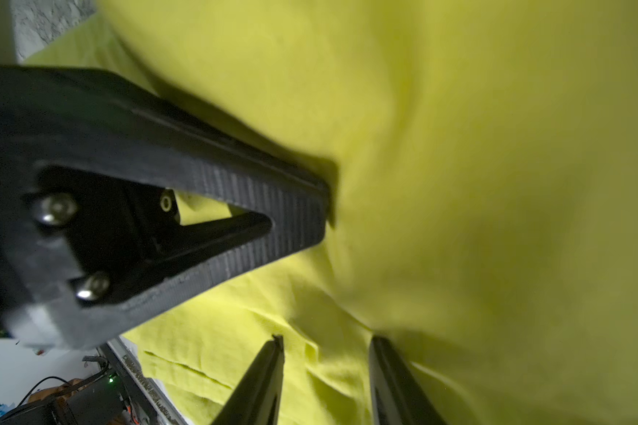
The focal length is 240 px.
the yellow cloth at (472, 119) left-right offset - Right: 3.4cm.
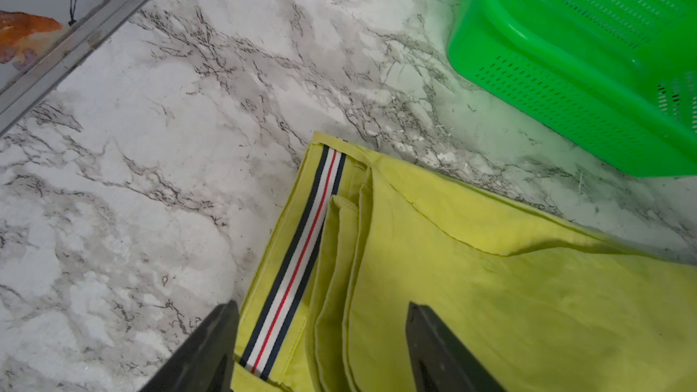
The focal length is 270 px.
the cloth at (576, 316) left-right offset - Right: 20.3cm.
